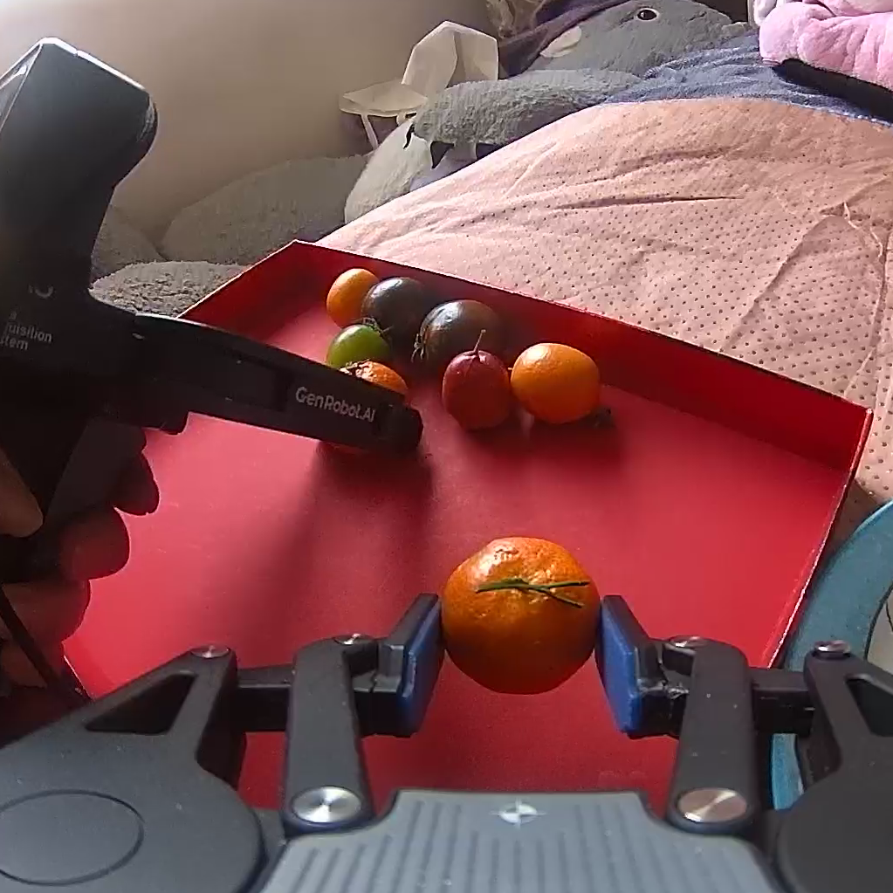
[request] With the wrist camera held in place, toward which side should the red tray at [698, 507] be moved to centre it horizontally in the image?
[reply] left
[request] When the red tray at [698, 507] is moved to the green tomato at [359, 342], is the motion up or down in the image?
[reply] up
[request] Toward the red tray at [698, 507]: must the green tomato at [359, 342] shift left or right in the frame?
[reply] right
[request] To end up at the red tray at [698, 507], should the red fruit at [476, 389] be nudged left or right?
[reply] right
[request] Is the red fruit at [476, 389] too wide for a parallel gripper with a 0.7 inches stroke? Yes or no?
[reply] Yes.
